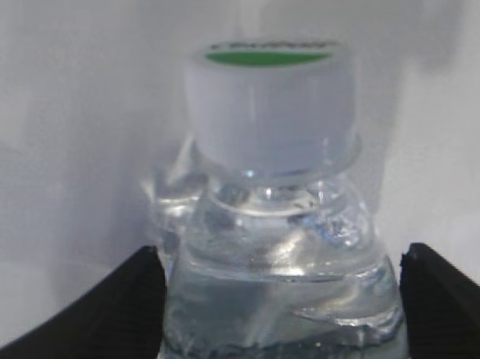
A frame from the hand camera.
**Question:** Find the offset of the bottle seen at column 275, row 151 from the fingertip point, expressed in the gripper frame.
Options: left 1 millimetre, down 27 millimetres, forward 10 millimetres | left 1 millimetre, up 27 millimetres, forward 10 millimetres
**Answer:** left 1 millimetre, up 27 millimetres, forward 10 millimetres

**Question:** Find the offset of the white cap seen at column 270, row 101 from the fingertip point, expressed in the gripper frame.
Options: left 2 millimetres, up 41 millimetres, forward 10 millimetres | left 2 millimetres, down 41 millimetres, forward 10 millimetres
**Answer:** left 2 millimetres, up 41 millimetres, forward 10 millimetres

